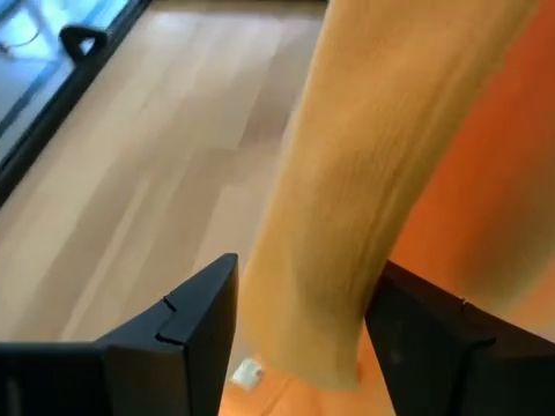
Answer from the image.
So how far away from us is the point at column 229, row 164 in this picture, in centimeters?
41.3 cm
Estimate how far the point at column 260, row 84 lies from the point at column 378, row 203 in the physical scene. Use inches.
17.1 in
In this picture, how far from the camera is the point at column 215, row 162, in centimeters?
41.7 cm
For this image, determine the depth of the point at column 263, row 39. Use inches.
21.2 in
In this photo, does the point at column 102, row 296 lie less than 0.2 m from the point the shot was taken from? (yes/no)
no
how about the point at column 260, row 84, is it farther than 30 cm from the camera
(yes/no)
yes
